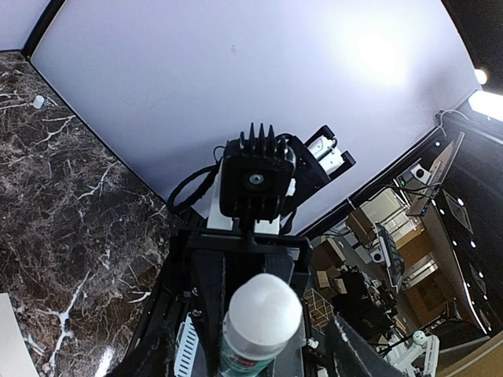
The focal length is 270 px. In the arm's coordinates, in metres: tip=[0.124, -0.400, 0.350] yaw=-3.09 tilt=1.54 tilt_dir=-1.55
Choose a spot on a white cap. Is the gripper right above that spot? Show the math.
White cap: pixel (264, 313)
Spot straight below the gripper: below the picture
Error right in the picture: about -0.023 m
Error up in the picture: about -0.016 m (measured parallel to the ground, though from here the point appears above the landing spot)
Picture right, in the arm's axes = (cos(yaw), sin(yaw)) = (cos(-3.09), sin(-3.09)) = (-0.999, -0.052)
Picture up, in the arm's axes = (-sin(yaw), cos(yaw)) = (0.052, -0.999)
Move = error right * picture right + error up * picture up = -0.023 * (-0.999, -0.052) + (-0.016) * (0.052, -0.999) = (0.022, 0.017) m
New position = tip + move = (0.124, -0.400) + (0.022, 0.017) = (0.146, -0.383) m
Length of the move = sqrt(0.022^2 + 0.017^2) = 0.028 m
Lined up (within 0.02 m)? 0.028 >= 0.02, so no
